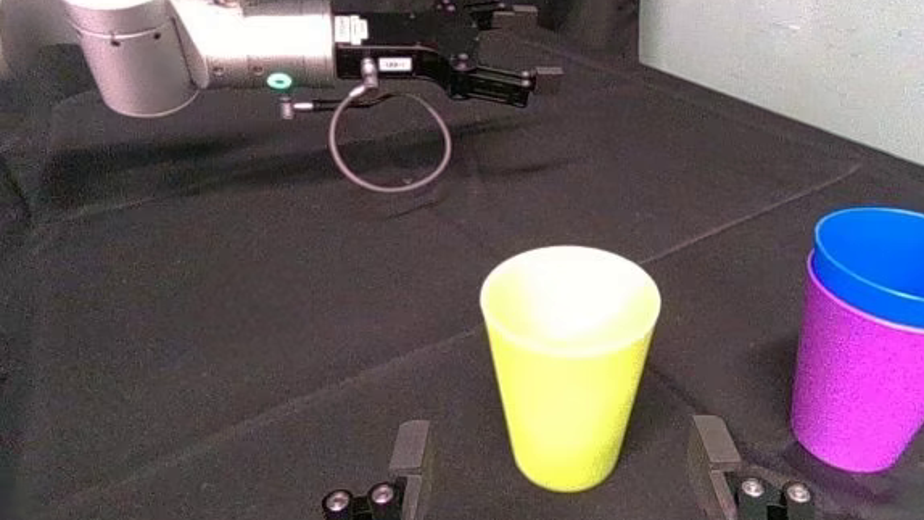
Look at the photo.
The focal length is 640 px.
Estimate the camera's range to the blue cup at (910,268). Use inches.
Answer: I'd say 10.0 inches.
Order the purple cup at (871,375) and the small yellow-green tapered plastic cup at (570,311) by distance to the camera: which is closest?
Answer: That's the purple cup.
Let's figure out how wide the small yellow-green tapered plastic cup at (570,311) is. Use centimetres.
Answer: It's about 5.4 centimetres across.
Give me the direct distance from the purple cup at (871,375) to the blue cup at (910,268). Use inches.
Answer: My estimate is 2.3 inches.
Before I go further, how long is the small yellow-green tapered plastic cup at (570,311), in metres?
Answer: It measures roughly 0.093 metres.
